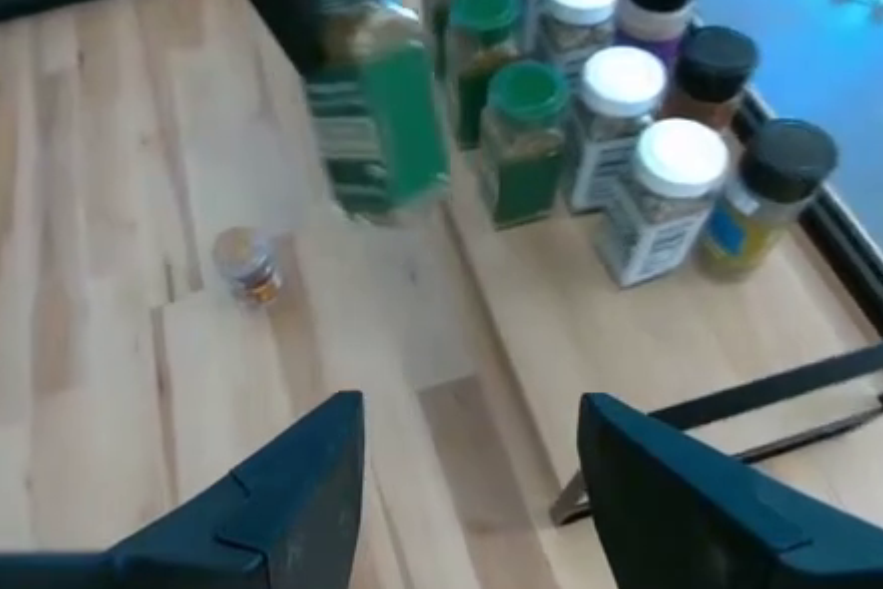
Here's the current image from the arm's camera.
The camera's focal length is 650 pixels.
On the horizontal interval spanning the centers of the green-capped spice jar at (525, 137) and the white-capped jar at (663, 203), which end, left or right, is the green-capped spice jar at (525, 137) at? left
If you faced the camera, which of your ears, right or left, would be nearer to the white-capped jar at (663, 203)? left
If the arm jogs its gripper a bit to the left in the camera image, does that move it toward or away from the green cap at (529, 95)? away from
